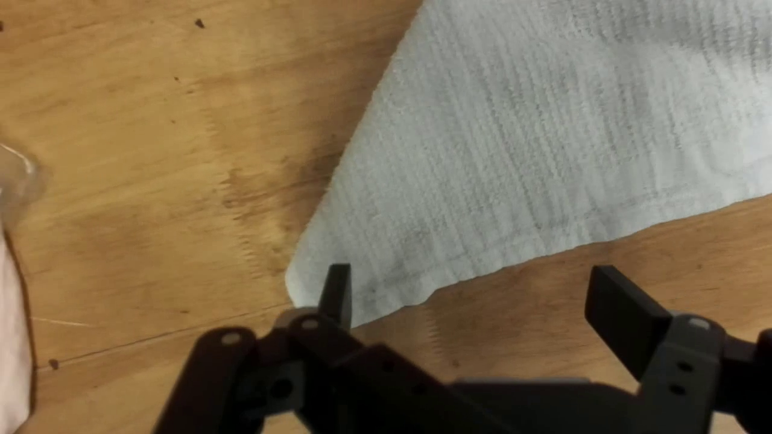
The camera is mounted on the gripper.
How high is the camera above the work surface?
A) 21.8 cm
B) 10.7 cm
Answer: A) 21.8 cm
